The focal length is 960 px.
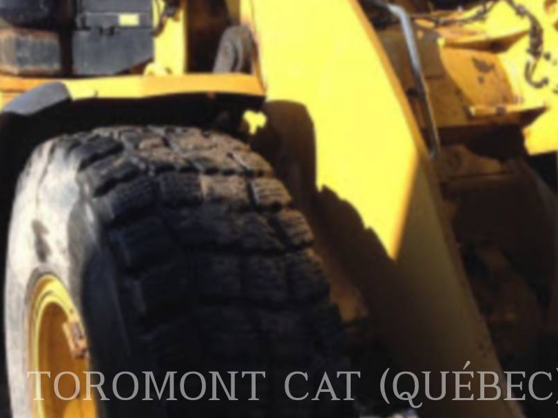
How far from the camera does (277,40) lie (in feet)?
8.21

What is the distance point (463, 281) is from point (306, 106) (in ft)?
2.05

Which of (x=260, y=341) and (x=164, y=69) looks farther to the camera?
(x=164, y=69)

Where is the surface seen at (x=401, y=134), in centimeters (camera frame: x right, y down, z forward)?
(27, -17, 214)

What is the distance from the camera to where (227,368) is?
188 centimetres

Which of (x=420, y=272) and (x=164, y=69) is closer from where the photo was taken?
(x=420, y=272)

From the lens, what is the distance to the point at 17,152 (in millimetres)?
2785

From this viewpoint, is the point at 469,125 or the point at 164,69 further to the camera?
the point at 164,69

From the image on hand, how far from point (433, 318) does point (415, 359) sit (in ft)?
0.45

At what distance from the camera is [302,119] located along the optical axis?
243 cm

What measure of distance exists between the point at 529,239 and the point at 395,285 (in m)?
0.67

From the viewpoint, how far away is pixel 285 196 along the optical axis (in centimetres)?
213

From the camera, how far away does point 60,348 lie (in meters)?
2.61

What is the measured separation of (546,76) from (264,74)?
73 cm

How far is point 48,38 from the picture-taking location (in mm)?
3625

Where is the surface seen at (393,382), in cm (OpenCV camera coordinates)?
(28, 43, 238)

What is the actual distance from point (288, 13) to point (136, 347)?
1.00 m

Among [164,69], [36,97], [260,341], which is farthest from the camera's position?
[164,69]

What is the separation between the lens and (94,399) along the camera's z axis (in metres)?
2.12

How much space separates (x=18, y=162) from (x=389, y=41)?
1127 millimetres

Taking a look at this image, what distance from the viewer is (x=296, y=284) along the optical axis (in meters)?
1.95

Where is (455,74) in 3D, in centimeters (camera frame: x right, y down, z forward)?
(48, -37, 260)

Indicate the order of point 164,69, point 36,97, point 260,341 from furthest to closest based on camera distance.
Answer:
point 164,69 → point 36,97 → point 260,341
